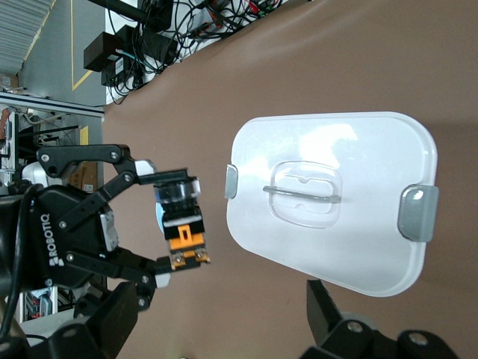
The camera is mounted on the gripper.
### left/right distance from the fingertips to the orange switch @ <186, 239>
It's 2.6 cm to the left.

